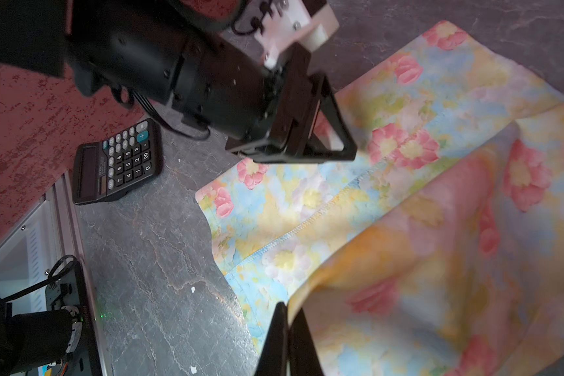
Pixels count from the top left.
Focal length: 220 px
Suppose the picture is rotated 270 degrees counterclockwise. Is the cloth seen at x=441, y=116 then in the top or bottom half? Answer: bottom
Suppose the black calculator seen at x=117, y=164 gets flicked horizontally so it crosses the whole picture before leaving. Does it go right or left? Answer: right
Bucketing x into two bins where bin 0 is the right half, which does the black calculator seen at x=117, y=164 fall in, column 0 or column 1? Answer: column 1
